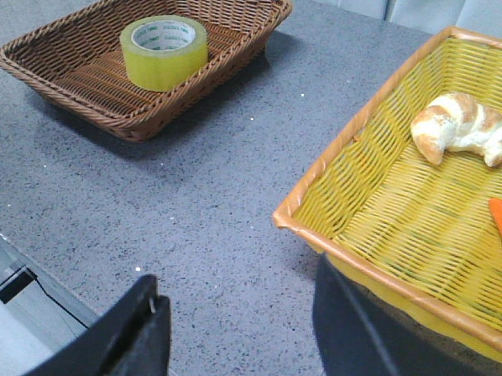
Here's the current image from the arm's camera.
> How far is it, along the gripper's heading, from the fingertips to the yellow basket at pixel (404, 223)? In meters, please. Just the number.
0.254
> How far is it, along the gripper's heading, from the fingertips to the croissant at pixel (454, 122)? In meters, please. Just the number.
0.325
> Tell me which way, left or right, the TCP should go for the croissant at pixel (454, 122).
right
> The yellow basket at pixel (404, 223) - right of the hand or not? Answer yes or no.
yes
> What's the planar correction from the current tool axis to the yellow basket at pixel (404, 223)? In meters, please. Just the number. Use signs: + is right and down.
(0.156, 0.096)
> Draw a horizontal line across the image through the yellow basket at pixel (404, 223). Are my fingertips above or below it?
below
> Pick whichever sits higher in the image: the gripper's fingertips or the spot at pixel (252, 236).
the spot at pixel (252, 236)
